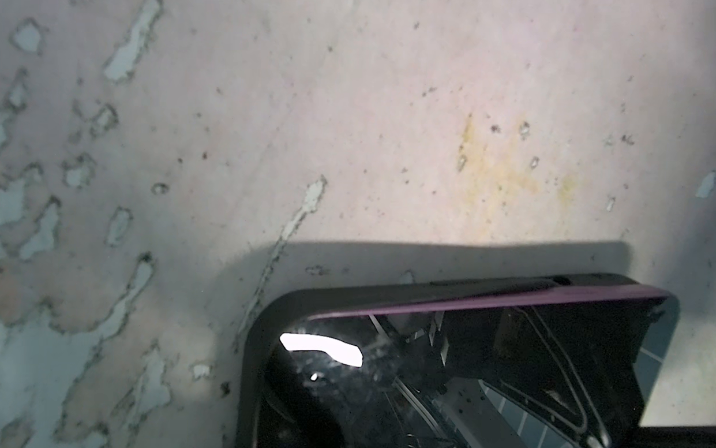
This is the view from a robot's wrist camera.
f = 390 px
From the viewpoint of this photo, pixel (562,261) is 142 mm away.
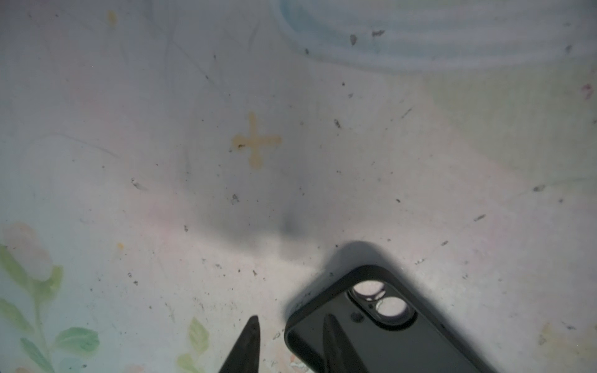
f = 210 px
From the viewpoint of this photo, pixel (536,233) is 91 mm away.
